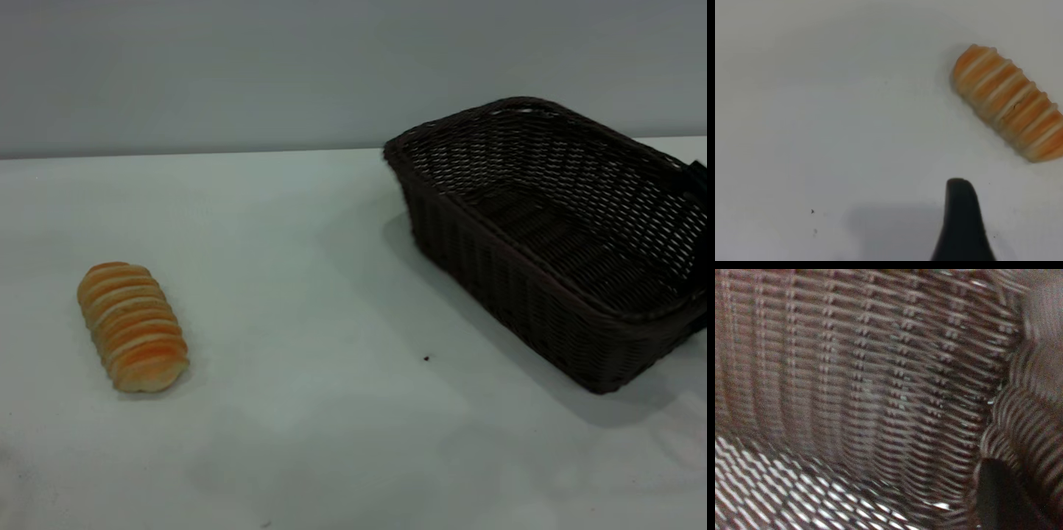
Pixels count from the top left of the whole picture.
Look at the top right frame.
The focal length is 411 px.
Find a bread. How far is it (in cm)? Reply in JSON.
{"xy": [1013, 111], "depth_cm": 42.0}
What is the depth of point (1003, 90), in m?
0.426
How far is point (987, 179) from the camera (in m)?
0.443
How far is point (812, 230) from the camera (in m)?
0.435
